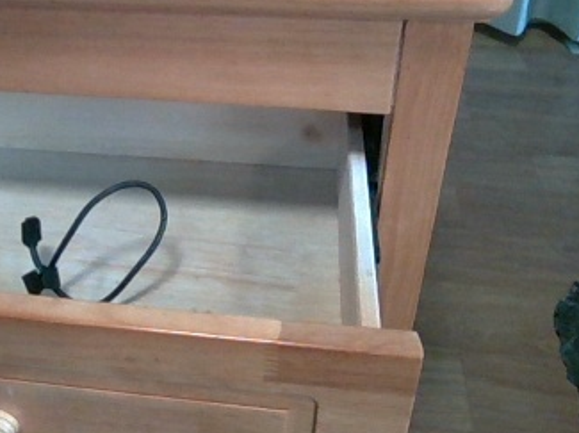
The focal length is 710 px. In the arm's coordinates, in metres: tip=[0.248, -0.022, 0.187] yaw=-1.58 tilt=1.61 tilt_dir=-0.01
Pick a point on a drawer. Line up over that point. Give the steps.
Drawer: at (161, 417)
Going straight down, the gripper lands: below the image
Gap right in the image ≈ -0.031 m
Gap up in the image ≈ 0.147 m
Image right, in the arm's axes = (cos(yaw), sin(yaw)) = (cos(-1.58), sin(-1.58)) = (-0.009, -1.000)
Image up, in the arm's axes = (-sin(yaw), cos(yaw)) = (1.000, -0.009)
Move = gap right · image right + gap up · image up = -0.031 · (-0.009, -1.000) + 0.147 · (1.000, -0.009) = (0.147, 0.030) m
Target = tip + move = (0.248, -0.022) + (0.147, 0.030) = (0.395, 0.008) m
Distance to move = √(0.147² + 0.030²) = 0.150 m
Lined up before the move (within 0.02 m)? 0.150 ≥ 0.02, so no
